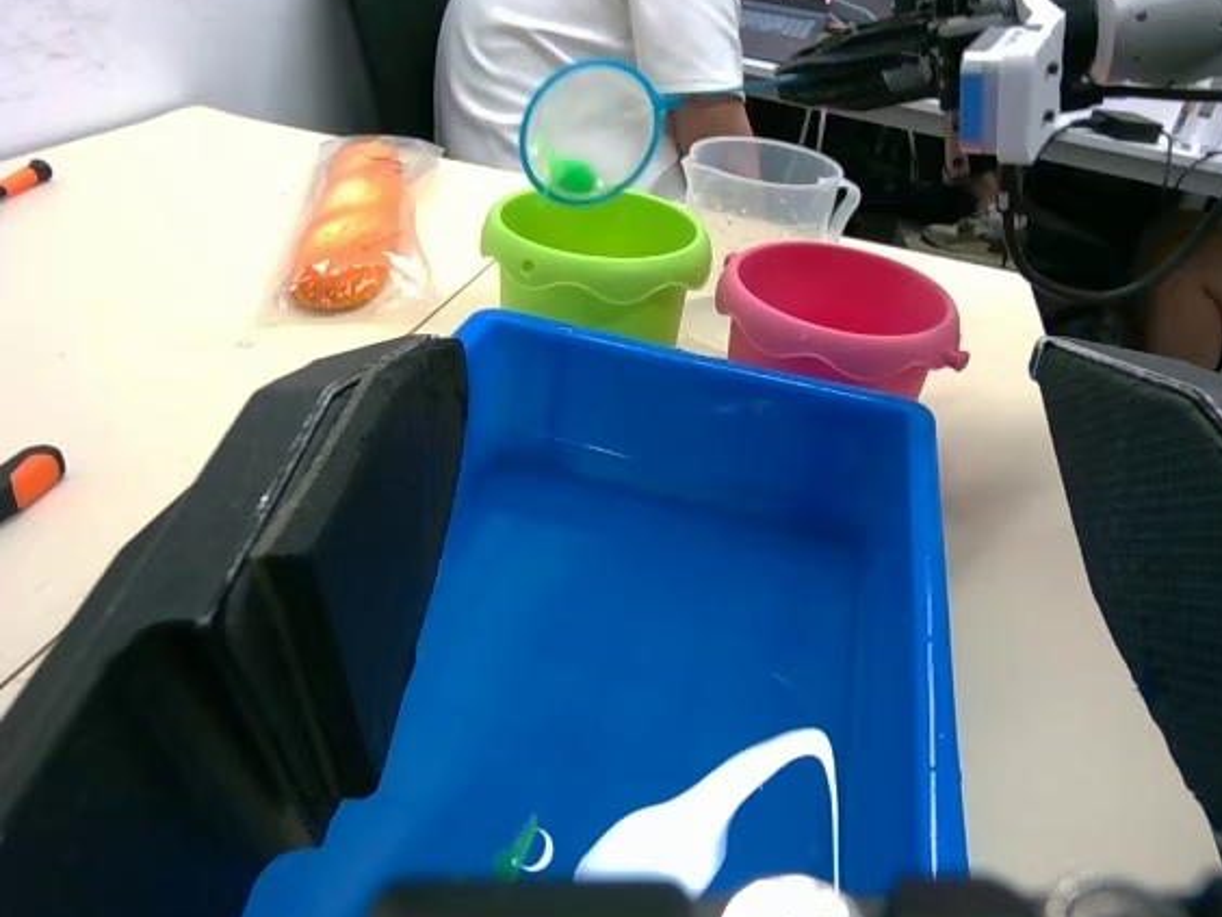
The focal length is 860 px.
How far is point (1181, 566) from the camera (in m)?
0.071
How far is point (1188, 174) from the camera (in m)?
1.147
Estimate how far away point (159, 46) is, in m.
0.754
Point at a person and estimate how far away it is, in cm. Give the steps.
Pixel: (596, 18)
Opposite edges: (438, 40), (739, 40)
Size in pixels = 739 − 438 = 301 px
Actual size ≈ 34.3 cm
Depth = focal length × actual size ÷ size in pixels = 860 × 34.3 ÷ 301 = 98.0 cm
